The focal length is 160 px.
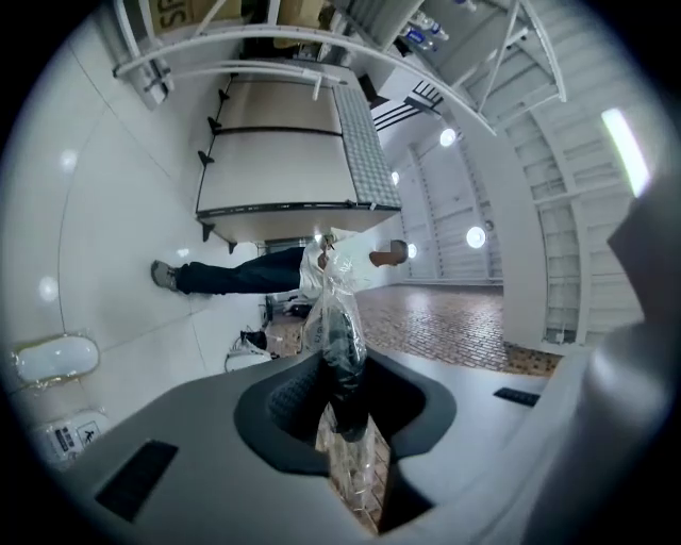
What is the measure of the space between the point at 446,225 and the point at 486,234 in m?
1.421

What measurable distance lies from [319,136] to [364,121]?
0.676m

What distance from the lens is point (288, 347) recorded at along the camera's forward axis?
79.20 inches

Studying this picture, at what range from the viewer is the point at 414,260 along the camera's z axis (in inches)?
239.22

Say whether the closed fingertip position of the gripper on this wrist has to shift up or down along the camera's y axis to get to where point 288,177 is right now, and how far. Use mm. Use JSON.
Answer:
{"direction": "up", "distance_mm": 791}

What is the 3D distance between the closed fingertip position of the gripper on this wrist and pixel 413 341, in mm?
1962

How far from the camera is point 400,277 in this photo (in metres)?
6.414

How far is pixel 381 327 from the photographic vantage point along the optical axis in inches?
91.30

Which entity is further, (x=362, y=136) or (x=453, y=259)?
(x=453, y=259)

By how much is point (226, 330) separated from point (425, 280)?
18.183 feet

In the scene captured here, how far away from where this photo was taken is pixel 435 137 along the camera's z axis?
3.928 metres

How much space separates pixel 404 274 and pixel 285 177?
20.508ft

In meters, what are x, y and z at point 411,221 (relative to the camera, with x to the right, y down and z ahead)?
(2.718, -1.856, 5.895)

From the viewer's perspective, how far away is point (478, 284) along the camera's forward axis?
347.9 cm

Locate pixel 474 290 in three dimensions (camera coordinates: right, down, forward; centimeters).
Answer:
(312.2, 50.0, 316.1)

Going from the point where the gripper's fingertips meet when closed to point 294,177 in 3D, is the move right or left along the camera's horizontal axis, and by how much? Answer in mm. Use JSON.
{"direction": "left", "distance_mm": 395}

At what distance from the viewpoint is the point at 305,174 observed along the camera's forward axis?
1205 mm

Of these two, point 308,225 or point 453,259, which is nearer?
point 308,225

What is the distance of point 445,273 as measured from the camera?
4920mm

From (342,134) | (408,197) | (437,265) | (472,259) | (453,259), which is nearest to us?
(342,134)

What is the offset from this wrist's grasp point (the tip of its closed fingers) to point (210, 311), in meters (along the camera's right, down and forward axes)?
(-1.047, 0.281, 0.925)

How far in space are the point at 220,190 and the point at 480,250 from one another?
5416mm

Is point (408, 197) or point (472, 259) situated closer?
point (472, 259)

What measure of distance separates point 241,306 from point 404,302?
312.4 cm

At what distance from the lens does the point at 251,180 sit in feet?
3.451

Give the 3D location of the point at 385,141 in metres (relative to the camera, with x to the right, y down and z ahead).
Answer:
(1.470, -4.327, 4.476)

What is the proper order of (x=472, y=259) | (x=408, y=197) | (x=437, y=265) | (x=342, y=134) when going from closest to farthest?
(x=342, y=134)
(x=472, y=259)
(x=437, y=265)
(x=408, y=197)
